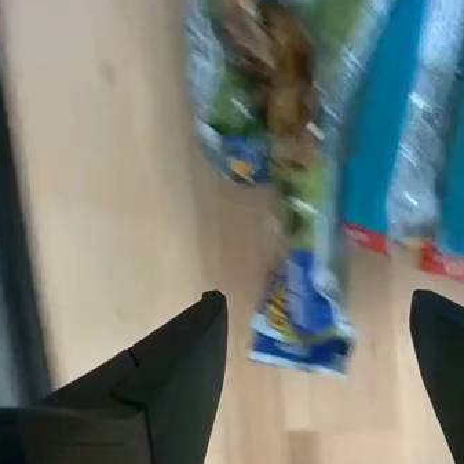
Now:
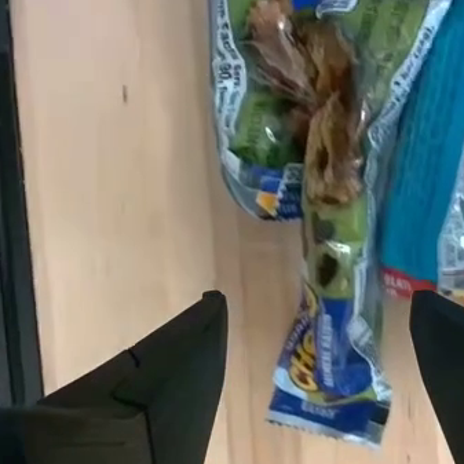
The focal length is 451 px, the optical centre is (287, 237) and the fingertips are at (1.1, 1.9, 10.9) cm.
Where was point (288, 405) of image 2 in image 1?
[267, 346]
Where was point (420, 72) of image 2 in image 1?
[374, 51]
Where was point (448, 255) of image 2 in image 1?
[396, 209]
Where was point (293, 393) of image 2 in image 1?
[271, 334]
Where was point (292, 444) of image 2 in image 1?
[272, 379]
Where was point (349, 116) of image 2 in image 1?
[309, 92]
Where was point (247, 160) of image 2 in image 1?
[221, 131]
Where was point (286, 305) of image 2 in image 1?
[261, 259]
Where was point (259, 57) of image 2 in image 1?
[232, 39]
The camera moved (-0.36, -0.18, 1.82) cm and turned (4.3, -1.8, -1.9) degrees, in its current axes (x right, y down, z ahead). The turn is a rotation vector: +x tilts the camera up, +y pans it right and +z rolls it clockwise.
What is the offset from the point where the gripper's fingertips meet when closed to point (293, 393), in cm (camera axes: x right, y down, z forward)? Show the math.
Match in image 1: (271, 334)
Lens distortion: small
With the camera's turn undone = (271, 334) rotated by (-4.3, 1.8, 1.9) degrees = (281, 370)
Shift in y = 370 - 393 = -23 px
Pixels from centre = 370 - 237 = 133 px
Depth = (focal length * move down - pixels from centre * move ahead) / shift = (451 * (-0.18) - 133 * 1.82) / (-23) = (-81.18 - 242.06) / (-23) = -323.24 / (-23) = 14.1 cm
Right of the camera = (x - centre x) * depth / focal length = (293 - 287) * 14.1 / 451 = 0.2 cm
Down from the camera = (y - centre y) * depth / focal length = (393 - 237) * 14.1 / 451 = 4.9 cm
From the fingertips = (right, down, depth) - fingertips = (0.2, 4.9, 14.1) - (1.1, 1.9, 10.9) = (-0.9, 3.0, 3.2) cm
Would closing now pinch that exact spot? no
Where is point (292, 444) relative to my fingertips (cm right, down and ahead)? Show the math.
Match in image 1: (272, 379)
Lens distortion: small
With the camera's turn undone = (272, 379) rotated by (-4.3, 1.8, 1.9) degrees = (281, 417)
Shift in y = 417 - 444 = -27 px
Pixels from centre = 417 - 237 = 180 px
Depth = (focal length * move down - pixels from centre * move ahead) / shift = (451 * (-0.18) - 180 * 1.82) / (-27) = (-81.18 - 327.6) / (-27) = -408.78 / (-27) = 15.1 cm
Right of the camera = (x - centre x) * depth / focal length = (292 - 287) * 15.1 / 451 = 0.2 cm
Down from the camera = (y - centre y) * depth / focal length = (444 - 237) * 15.1 / 451 = 6.9 cm
From the fingertips = (right, down, depth) - fingertips = (0.2, 6.9, 15.1) - (1.1, 1.9, 10.9) = (-0.9, 5.0, 4.2) cm
Would closing now pinch that exact spot? no
